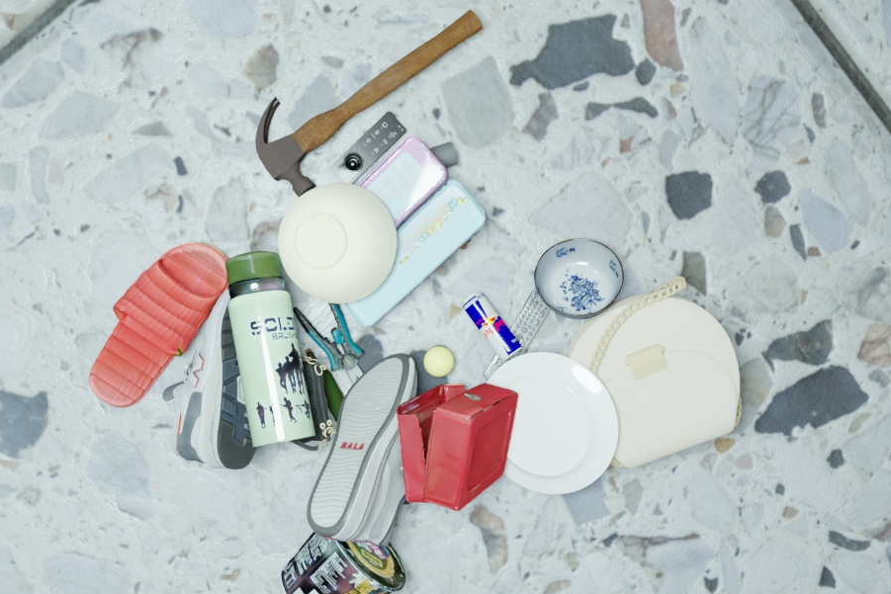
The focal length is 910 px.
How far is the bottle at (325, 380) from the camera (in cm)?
118.1
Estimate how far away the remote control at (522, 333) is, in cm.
119.5
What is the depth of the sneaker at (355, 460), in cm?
113.9
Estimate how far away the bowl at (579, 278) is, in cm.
116.7
